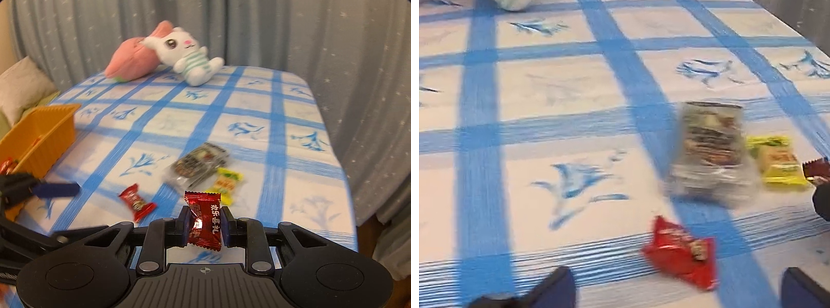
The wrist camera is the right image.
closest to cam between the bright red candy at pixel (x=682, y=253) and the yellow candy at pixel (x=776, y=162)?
the bright red candy
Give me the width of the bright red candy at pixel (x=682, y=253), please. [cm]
Looks like 2.3 centimeters.
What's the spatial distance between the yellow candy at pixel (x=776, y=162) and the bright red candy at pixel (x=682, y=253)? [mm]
About 97 millimeters apart.
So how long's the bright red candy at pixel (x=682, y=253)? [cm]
Best guess, 3.4 centimeters.
